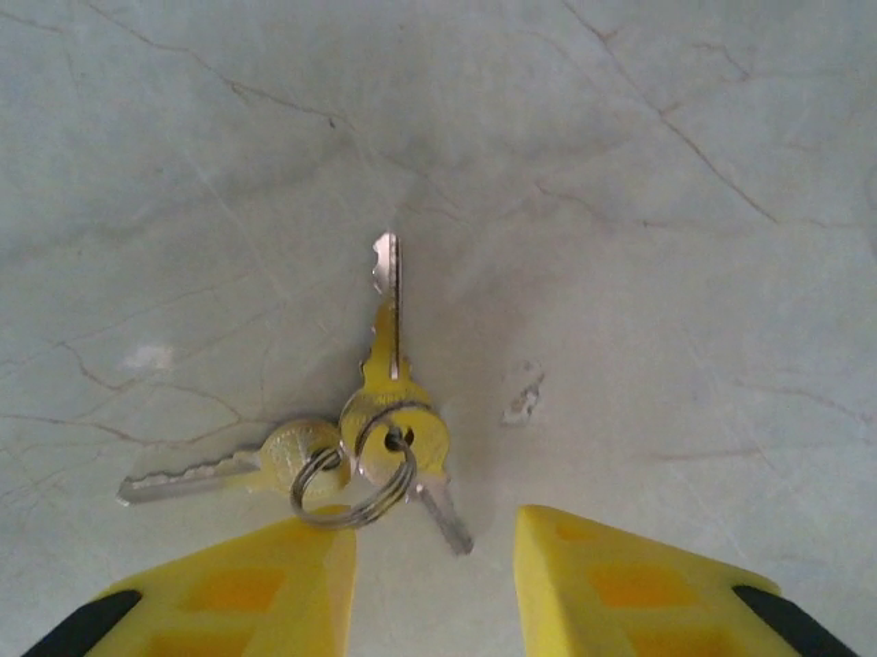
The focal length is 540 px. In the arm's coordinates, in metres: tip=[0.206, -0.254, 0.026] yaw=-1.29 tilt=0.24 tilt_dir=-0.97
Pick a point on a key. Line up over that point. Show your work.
Key: at (391, 409)
Spot straight below the gripper: (423, 497)
Gap right in the picture ≈ -0.005 m
Gap up in the picture ≈ 0.021 m
Picture right, in the arm's axes = (cos(yaw), sin(yaw)) = (cos(-1.29), sin(-1.29)) = (0.277, -0.961)
Picture up, in the arm's axes = (-sin(yaw), cos(yaw)) = (0.961, 0.277)
Move = gap right × picture right + gap up × picture up = -0.005 × (0.277, -0.961) + 0.021 × (0.961, 0.277) = (0.019, 0.011) m
Target = tip + move = (0.206, -0.254) + (0.019, 0.011) = (0.225, -0.243) m
Length of the move = √(0.019² + 0.011²) = 0.022 m
Lined up already (within 0.02 m)? 0.022 ≥ 0.02, so no
